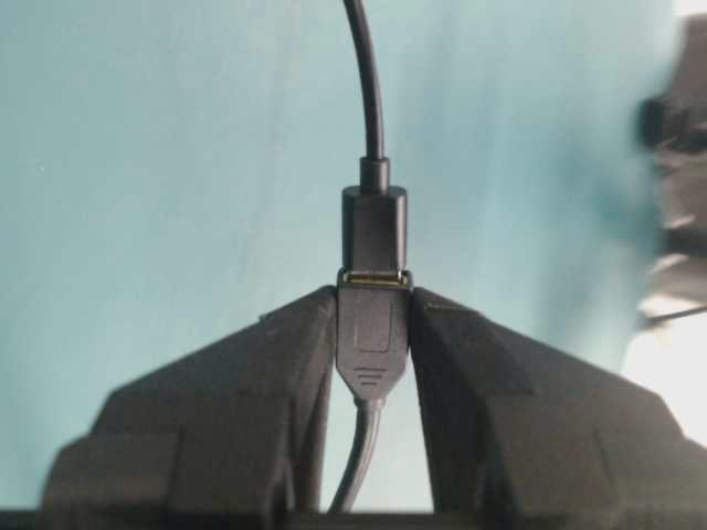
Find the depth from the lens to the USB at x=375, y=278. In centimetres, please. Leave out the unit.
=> 15.4
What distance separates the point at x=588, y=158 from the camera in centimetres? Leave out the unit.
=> 39.9
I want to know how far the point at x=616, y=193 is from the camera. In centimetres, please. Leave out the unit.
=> 43.1
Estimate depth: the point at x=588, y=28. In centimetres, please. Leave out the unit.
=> 37.3
